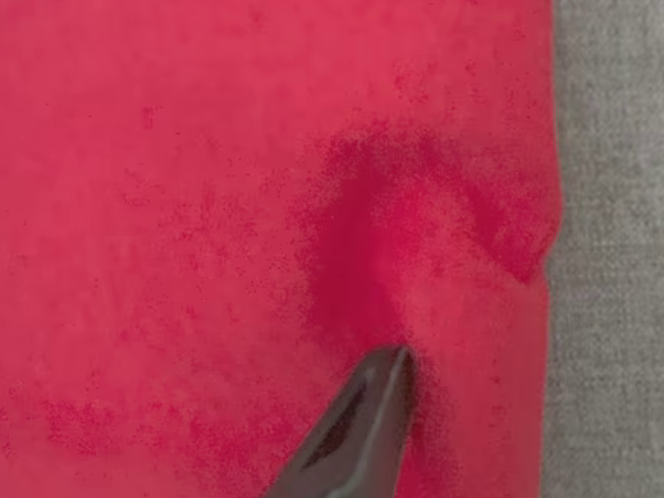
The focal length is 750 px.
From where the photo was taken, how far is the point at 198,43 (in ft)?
0.392

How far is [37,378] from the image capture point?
12.6 centimetres

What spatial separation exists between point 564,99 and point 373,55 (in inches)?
1.12

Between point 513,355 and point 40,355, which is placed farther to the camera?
point 40,355

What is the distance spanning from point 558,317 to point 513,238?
0.014 metres

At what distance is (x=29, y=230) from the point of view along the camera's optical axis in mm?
127

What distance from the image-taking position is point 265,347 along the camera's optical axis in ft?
0.382

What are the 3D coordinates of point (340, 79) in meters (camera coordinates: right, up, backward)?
(0.002, 0.024, -0.112)

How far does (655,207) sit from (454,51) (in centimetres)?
3.7

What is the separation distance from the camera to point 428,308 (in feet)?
0.353

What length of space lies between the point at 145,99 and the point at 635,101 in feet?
0.235

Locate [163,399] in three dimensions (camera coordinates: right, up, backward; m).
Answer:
(-0.023, -0.022, -0.120)

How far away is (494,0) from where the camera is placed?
0.346ft

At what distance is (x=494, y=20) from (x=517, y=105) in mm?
12

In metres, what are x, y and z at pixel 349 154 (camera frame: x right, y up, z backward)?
(0.003, 0.013, -0.112)

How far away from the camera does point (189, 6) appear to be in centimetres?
12.0

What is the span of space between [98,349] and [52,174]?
0.086ft

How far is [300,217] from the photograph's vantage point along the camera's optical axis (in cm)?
11.5

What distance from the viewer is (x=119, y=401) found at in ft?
0.400
